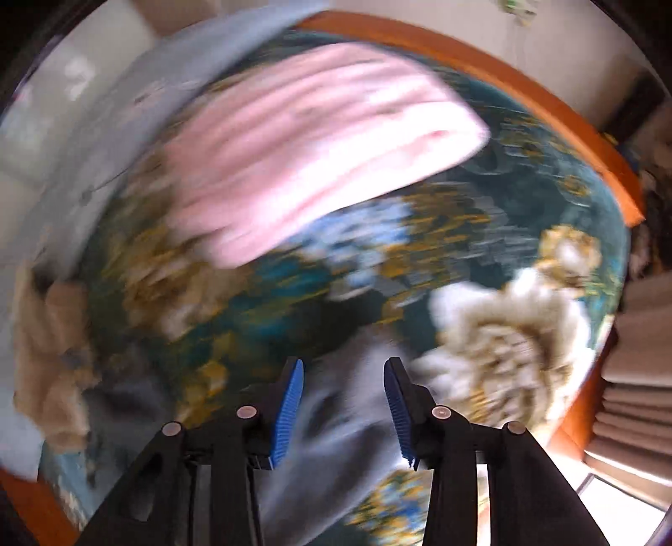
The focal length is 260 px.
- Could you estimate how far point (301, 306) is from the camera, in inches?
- about 9.4 inches
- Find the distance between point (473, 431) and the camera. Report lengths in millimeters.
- about 66 millimeters
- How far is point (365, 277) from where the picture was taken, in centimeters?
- about 23.6 centimeters
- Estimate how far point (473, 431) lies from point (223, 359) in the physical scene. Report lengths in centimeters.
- about 23.5 centimeters
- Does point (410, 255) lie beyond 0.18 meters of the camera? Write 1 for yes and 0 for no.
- 1
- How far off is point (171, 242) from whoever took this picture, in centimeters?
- about 26.5 centimeters
